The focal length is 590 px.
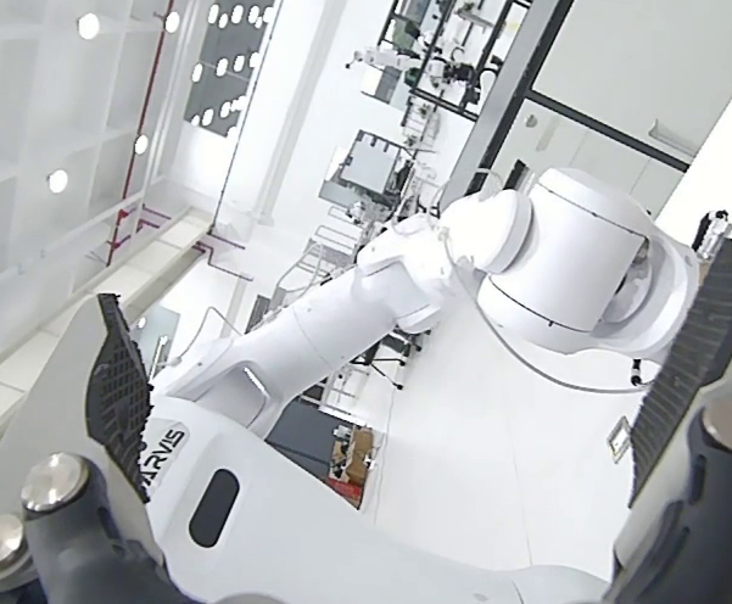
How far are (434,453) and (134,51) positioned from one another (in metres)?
4.399

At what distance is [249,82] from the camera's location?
19.354 feet

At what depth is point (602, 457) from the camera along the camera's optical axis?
2.451 metres

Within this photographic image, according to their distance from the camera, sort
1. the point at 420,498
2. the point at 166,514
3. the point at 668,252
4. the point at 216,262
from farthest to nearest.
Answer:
the point at 216,262 > the point at 420,498 > the point at 166,514 > the point at 668,252

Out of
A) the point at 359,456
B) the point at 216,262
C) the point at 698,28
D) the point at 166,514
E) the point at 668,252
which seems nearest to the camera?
the point at 668,252

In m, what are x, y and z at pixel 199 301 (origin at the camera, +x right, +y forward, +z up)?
(-1.789, 6.416, -0.021)

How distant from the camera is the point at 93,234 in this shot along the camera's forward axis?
5.974 meters

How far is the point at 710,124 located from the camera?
3.406ft

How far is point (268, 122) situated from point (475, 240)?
6.014 meters

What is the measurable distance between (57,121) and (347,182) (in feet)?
7.774

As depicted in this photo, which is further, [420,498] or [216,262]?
[216,262]

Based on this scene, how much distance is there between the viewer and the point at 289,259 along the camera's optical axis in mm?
6234

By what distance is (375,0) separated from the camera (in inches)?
216.28

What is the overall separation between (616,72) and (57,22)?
14.922 feet

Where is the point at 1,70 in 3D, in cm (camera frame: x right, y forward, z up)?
(-246.4, 406.7, 155.0)

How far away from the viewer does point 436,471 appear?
4.340 m

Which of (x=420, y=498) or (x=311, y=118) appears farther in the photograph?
(x=311, y=118)

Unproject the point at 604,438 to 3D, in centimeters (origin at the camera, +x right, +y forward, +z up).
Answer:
(102.4, 249.2, -61.9)

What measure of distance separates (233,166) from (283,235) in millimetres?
878

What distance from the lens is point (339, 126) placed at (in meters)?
5.848

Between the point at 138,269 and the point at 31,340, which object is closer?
the point at 31,340

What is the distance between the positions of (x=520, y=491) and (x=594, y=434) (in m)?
0.737

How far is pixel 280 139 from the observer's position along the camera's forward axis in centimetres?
600.7
